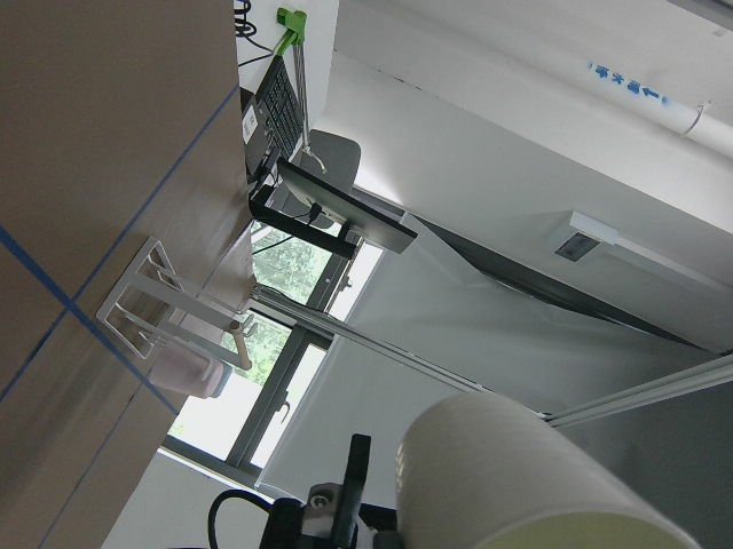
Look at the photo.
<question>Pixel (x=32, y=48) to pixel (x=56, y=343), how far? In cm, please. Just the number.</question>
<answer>35.7</answer>
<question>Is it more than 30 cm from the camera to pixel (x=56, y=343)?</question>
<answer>yes</answer>
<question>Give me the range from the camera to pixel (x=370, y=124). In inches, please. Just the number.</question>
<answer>103.5</answer>
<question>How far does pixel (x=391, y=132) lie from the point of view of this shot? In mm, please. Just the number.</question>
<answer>2623</answer>
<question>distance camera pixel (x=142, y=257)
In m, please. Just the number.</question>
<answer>0.731</answer>
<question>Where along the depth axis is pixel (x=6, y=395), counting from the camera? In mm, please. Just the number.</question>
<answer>576</answer>
